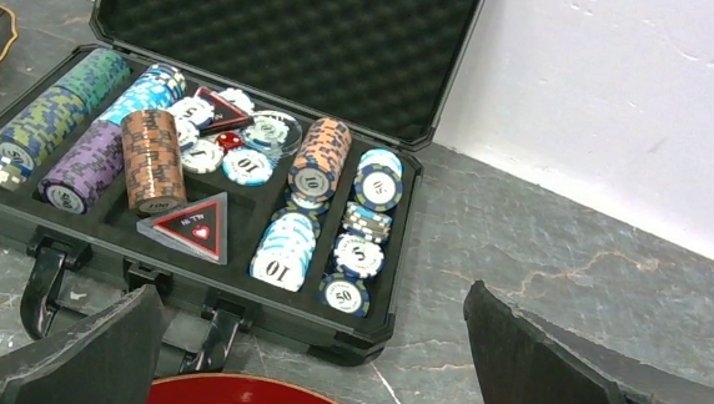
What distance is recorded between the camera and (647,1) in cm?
51.3

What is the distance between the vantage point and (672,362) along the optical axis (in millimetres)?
491

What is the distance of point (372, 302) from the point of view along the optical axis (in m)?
0.387

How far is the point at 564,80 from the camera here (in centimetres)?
57.1

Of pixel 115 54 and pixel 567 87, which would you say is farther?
pixel 567 87

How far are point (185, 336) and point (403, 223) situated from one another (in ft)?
0.630

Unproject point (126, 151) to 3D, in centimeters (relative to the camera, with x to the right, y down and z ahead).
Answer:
(-16.3, -3.6, 37.3)

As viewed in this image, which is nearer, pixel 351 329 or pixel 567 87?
pixel 351 329

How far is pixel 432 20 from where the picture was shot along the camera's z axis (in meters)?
0.505

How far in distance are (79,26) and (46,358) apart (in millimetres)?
604

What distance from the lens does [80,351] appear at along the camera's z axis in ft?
0.305

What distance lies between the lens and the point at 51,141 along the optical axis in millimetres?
383

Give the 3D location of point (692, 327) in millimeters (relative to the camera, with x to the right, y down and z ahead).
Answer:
(320, 121, 530)

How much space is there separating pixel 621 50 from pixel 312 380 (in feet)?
1.397

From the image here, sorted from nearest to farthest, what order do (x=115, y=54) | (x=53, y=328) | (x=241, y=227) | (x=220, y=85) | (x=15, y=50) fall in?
(x=53, y=328), (x=241, y=227), (x=115, y=54), (x=220, y=85), (x=15, y=50)

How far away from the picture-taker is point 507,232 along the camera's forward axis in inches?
21.61

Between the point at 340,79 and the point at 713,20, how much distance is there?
334mm

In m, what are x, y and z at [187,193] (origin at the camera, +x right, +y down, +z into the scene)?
(-0.128, -0.006, 0.401)

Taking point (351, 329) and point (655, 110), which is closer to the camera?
point (351, 329)

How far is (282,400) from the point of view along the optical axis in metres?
0.341

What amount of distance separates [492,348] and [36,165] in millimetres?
361

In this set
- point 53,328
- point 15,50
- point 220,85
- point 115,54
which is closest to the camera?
point 53,328

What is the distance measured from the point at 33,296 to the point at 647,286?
0.547m
